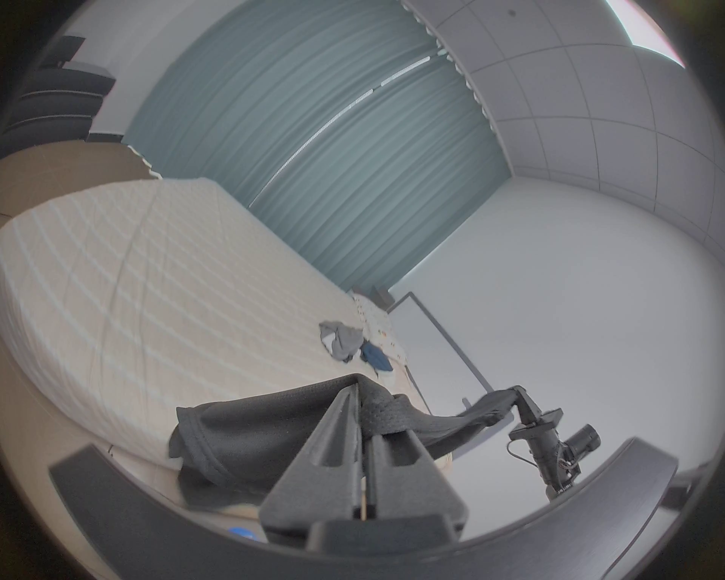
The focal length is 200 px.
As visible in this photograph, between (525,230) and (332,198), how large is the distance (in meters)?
1.821

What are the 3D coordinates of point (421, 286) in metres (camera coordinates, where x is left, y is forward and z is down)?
(-0.629, 2.016, -0.039)

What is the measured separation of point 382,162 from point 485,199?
140.3cm

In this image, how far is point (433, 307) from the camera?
1.735 metres

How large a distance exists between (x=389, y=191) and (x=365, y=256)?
2.288 ft

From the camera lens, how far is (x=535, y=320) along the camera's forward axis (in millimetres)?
1033

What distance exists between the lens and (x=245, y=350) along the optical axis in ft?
1.673

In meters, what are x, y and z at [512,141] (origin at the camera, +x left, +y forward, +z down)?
(-1.740, 1.548, -1.709)

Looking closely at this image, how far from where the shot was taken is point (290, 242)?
5.786ft

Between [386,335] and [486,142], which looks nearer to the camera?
[386,335]

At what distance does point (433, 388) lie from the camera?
126.1cm

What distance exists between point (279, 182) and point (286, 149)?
289 mm

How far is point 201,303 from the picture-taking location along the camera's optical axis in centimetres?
47.6

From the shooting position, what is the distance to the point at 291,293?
0.980 meters

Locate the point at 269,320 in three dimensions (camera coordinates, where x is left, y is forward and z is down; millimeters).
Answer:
(349, 692, 117)

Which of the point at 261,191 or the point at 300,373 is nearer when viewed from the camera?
the point at 300,373

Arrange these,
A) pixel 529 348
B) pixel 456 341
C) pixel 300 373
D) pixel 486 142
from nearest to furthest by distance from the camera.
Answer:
pixel 300 373 → pixel 529 348 → pixel 456 341 → pixel 486 142

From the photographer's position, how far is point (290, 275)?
44.91 inches

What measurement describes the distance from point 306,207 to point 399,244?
102.6cm

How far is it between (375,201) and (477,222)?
1203 mm

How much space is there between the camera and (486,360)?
3.738ft

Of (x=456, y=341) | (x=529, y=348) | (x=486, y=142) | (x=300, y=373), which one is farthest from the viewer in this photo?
(x=486, y=142)

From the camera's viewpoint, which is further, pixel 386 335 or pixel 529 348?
pixel 386 335
